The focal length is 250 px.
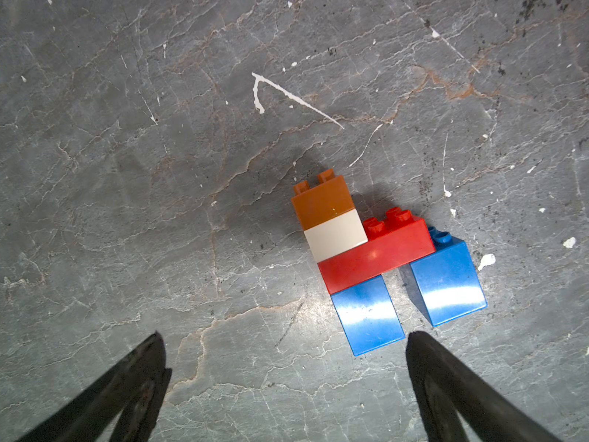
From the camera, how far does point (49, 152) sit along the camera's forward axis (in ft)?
0.572

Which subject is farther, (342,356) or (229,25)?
(342,356)

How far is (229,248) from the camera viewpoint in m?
0.176

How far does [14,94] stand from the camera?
17.0 centimetres

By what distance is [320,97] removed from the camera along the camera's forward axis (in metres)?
0.159

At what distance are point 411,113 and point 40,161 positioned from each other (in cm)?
26.1

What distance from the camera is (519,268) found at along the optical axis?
6.57 inches

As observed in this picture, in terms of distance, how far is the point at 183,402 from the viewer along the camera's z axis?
195mm

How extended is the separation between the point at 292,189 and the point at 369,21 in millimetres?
108

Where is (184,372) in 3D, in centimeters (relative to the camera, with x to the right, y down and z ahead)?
(-8.4, 10.8, 19.1)

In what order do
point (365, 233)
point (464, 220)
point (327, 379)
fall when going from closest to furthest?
point (365, 233), point (464, 220), point (327, 379)

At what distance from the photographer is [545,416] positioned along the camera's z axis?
0.588 feet

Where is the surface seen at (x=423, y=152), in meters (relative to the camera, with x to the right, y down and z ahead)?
(0.083, -0.041, 0.160)

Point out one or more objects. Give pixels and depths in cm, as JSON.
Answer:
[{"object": "brown brick", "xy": [321, 200], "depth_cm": 13.7}, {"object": "blue leg", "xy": [368, 316], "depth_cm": 14.4}, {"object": "long red brick", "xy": [376, 256], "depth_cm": 14.0}, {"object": "white brick", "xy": [336, 239], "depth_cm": 13.9}]

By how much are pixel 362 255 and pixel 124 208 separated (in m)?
0.167

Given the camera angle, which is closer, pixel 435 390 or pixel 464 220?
pixel 435 390

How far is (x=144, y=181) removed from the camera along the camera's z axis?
0.173m

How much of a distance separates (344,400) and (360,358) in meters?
0.032
